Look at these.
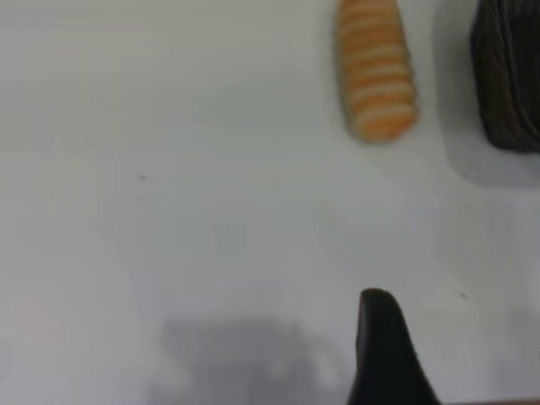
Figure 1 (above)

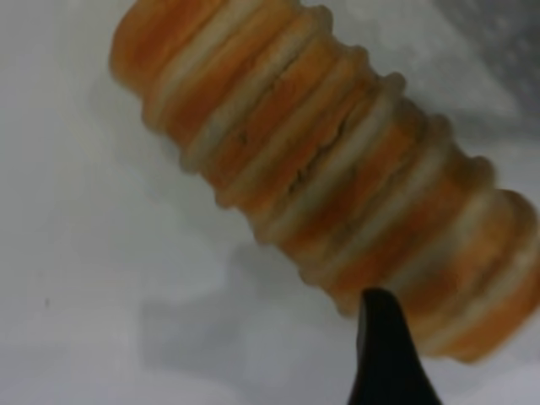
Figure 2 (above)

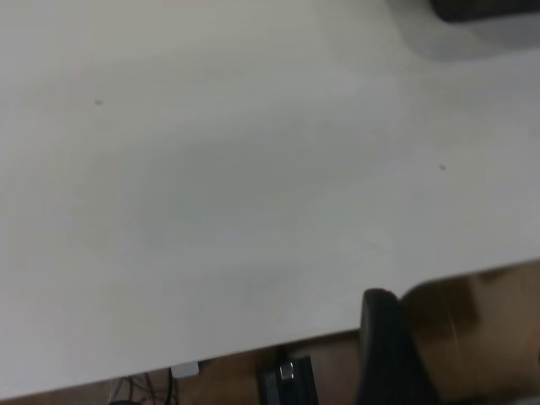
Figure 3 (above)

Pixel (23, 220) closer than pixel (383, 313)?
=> No
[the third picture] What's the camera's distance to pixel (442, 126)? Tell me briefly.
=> Looking through the camera, pixel (442, 126) is about 45.3 centimetres away.
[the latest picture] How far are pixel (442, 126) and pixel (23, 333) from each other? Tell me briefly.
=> Pixel (442, 126) and pixel (23, 333) are 38.2 centimetres apart.
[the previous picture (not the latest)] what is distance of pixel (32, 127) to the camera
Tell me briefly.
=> The depth at pixel (32, 127) is 18.4 centimetres.
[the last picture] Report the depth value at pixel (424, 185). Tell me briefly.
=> The range from the camera to pixel (424, 185) is 43.9 centimetres.
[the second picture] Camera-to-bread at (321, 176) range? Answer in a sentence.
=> The estimated depth of the bread at (321, 176) from the camera is 14.8 centimetres.
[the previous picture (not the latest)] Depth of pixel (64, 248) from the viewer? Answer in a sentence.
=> As far as I can tell, pixel (64, 248) is 18.9 centimetres from the camera.
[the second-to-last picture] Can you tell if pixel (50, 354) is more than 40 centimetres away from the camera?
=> No
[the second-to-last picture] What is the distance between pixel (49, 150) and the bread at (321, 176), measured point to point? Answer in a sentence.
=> The distance separating pixel (49, 150) and the bread at (321, 176) is roughly 10.1 centimetres.
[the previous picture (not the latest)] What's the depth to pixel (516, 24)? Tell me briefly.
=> The distance between the lens and pixel (516, 24) is 18.2 centimetres.
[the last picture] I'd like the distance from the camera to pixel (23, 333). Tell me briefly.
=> Along the camera's viewing axis, pixel (23, 333) is 40.5 centimetres out.
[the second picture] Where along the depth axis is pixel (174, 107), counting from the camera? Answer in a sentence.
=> The estimated depth of pixel (174, 107) from the camera is 14.9 centimetres.
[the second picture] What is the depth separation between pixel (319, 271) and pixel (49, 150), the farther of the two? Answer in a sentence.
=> Pixel (49, 150) sits deeper in the scene than pixel (319, 271), by 2.8 centimetres.
